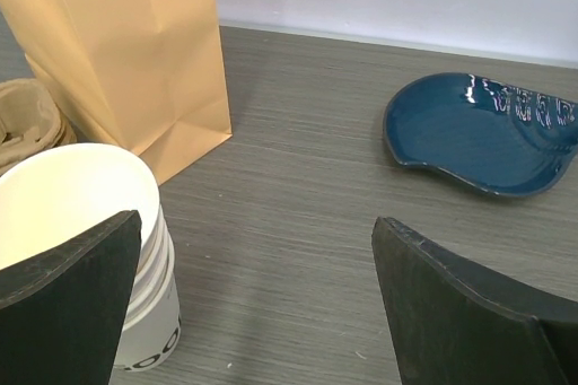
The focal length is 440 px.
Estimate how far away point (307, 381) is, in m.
0.31
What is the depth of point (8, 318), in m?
0.07
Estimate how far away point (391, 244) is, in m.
0.13
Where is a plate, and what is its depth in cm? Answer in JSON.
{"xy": [507, 140], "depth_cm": 43.4}
